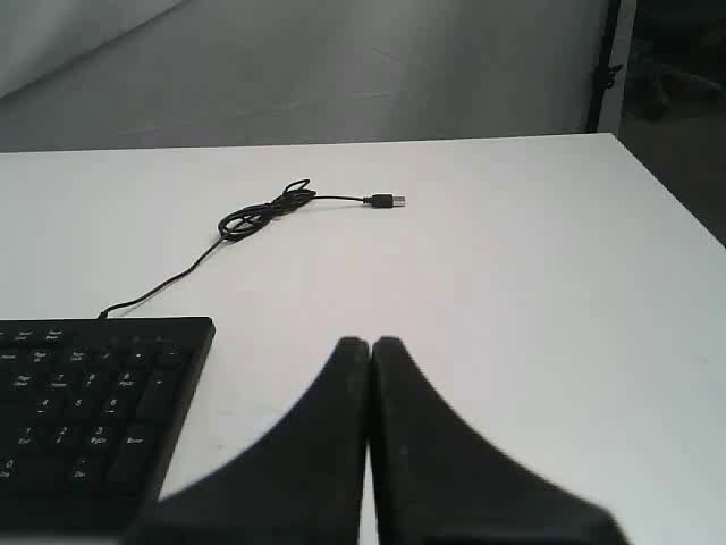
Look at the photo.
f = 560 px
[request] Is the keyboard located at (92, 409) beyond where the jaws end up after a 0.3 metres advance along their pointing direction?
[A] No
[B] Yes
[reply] A
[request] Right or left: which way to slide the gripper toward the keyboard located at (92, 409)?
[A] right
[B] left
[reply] B
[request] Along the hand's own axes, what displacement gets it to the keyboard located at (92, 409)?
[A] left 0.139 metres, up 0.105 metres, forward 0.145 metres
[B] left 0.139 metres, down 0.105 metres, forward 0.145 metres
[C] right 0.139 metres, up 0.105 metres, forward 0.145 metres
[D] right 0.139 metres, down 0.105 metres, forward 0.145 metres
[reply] B
